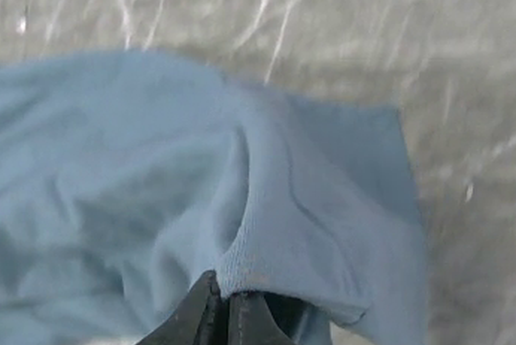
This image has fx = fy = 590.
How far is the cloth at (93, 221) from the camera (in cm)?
43.6
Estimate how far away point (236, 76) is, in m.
0.42
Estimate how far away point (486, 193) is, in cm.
37.3
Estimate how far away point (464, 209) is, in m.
0.38
